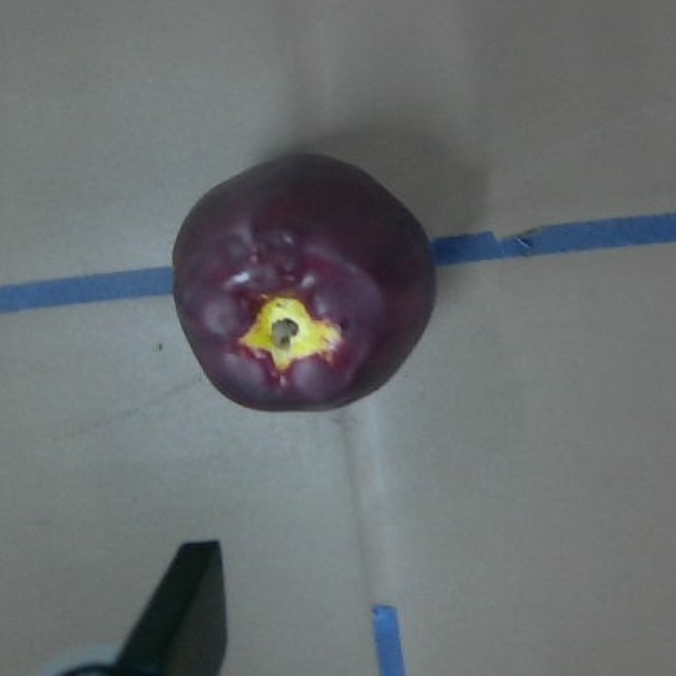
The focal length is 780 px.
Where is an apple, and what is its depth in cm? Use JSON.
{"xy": [302, 264], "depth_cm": 19.4}
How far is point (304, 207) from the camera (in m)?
0.201
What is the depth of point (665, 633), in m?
0.292
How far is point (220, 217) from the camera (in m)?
0.203
